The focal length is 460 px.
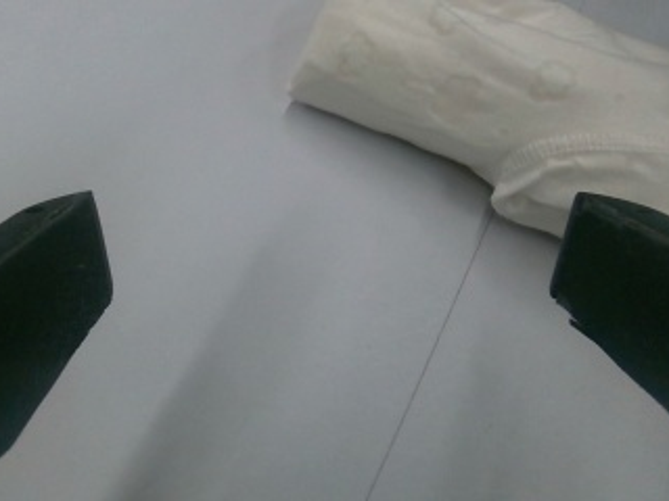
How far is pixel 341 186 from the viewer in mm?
191

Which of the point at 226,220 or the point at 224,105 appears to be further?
the point at 224,105

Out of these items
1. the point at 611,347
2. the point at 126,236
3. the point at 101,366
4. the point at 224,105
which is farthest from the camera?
the point at 224,105

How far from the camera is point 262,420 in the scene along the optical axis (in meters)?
0.14

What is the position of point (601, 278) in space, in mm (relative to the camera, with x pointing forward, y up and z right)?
(81, -5, 45)

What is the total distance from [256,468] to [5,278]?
10.3 cm

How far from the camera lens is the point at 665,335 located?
7.2cm

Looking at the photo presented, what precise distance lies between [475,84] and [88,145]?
0.15 metres

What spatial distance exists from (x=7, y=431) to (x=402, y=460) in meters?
0.12

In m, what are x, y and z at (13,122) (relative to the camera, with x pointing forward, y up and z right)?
(0.173, 0.052, -0.130)

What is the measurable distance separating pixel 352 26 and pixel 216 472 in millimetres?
170

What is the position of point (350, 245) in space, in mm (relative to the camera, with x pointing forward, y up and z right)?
(179, 2, 6)

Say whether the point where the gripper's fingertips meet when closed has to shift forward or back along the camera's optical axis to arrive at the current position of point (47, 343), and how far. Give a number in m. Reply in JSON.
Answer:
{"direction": "back", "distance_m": 0.040}

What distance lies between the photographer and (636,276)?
0.07m

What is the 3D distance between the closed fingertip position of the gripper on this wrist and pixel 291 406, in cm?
7.0

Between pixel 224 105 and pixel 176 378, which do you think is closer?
pixel 176 378

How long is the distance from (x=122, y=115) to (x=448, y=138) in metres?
0.14

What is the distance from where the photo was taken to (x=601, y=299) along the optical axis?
0.08m

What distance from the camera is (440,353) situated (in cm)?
16.7

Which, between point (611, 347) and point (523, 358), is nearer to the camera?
point (611, 347)

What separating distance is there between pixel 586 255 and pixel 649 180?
102 mm

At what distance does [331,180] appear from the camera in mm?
192

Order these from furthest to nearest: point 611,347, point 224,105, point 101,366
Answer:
point 224,105 > point 101,366 > point 611,347

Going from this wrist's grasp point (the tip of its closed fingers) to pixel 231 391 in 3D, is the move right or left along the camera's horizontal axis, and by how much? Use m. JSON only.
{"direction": "left", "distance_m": 0.030}

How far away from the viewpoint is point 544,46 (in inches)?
6.82

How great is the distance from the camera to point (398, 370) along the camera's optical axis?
0.529 feet

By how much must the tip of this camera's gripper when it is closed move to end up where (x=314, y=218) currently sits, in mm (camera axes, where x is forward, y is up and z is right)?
(73, 8, -4)
